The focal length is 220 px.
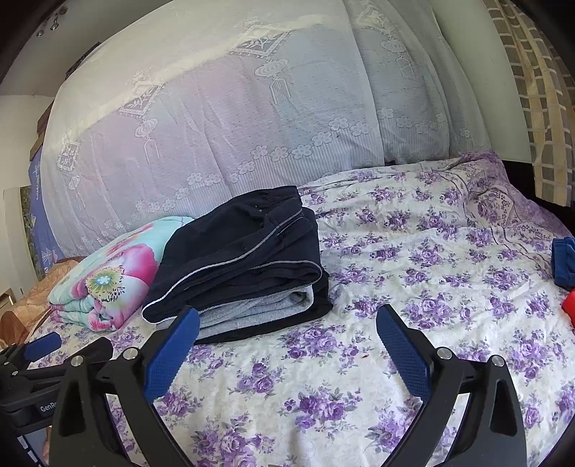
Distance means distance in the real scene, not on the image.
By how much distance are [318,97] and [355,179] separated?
249 millimetres

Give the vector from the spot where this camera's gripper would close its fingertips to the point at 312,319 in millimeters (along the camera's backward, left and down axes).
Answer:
(-163, -31, 66)

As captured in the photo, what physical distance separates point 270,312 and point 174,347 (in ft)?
0.669

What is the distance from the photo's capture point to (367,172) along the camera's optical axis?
541 millimetres

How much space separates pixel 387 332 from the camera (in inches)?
3.80

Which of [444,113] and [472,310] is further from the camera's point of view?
[444,113]

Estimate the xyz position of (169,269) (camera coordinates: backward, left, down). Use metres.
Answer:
(-0.317, 0.191, 0.040)

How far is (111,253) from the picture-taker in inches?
17.68

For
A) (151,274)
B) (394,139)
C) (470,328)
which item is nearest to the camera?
(470,328)

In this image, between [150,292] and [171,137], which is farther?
[171,137]

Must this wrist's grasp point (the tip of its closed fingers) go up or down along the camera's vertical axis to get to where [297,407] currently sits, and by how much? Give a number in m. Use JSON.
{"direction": "down", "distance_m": 0.114}

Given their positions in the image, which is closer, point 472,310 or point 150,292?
point 472,310

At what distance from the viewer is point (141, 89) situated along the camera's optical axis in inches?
20.16

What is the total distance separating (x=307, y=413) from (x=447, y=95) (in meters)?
0.872

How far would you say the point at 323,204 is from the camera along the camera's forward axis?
0.529 metres

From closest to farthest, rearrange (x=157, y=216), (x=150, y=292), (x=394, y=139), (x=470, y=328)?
(x=470, y=328)
(x=150, y=292)
(x=394, y=139)
(x=157, y=216)

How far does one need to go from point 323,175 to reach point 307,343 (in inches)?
17.70

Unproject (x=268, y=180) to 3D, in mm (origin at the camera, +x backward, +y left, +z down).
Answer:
(-604, 57, -180)

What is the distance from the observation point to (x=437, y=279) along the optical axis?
0.294 metres

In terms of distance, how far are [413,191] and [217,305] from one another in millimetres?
484

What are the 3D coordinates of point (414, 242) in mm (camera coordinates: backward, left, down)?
(-401, -257, -5)

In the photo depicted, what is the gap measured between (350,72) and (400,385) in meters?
0.681

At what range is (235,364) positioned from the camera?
0.767ft

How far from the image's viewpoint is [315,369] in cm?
20.8

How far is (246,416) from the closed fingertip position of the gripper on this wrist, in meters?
0.138

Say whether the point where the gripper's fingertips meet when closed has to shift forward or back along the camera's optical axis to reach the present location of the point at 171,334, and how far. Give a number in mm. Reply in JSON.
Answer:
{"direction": "back", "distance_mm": 47}

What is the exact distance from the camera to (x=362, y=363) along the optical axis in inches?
7.89
